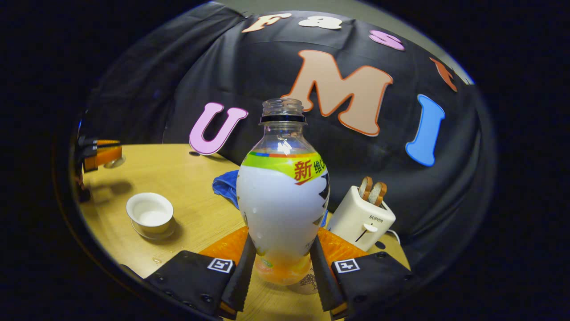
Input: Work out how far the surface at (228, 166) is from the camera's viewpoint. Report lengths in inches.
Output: Depth: 24.8 inches.
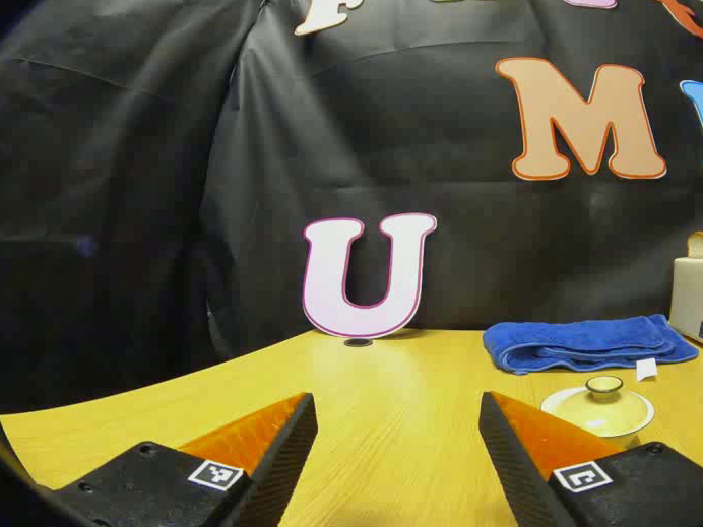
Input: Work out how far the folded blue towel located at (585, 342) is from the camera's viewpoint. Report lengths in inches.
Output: Depth: 15.0 inches.
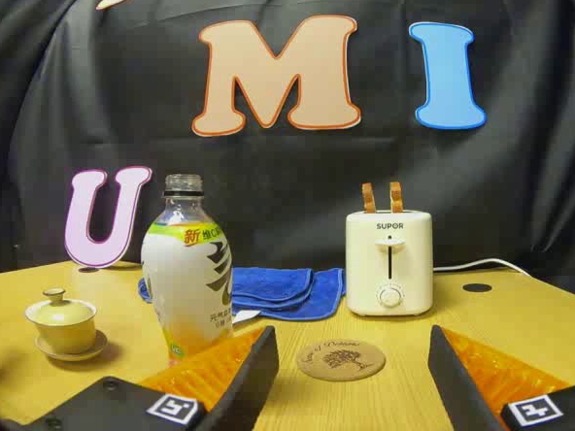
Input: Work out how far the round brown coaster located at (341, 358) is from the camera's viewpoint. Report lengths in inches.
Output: Depth: 11.6 inches.
